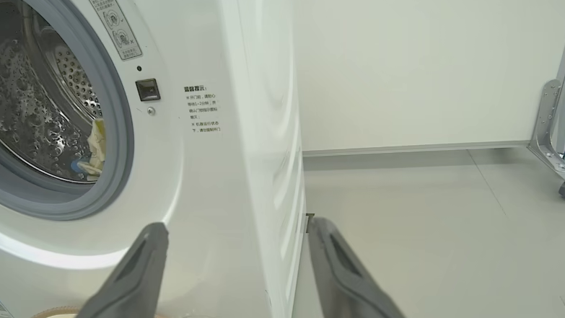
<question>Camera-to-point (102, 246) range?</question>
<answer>46.7 cm</answer>
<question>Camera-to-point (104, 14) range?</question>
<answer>31.8 cm</answer>
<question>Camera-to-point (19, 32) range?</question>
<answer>51.0 cm</answer>
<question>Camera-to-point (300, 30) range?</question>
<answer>83.7 cm</answer>
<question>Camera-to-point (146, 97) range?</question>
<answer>35.3 cm</answer>
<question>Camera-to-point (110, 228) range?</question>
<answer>45.2 cm</answer>
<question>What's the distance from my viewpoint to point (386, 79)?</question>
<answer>88.7 cm</answer>
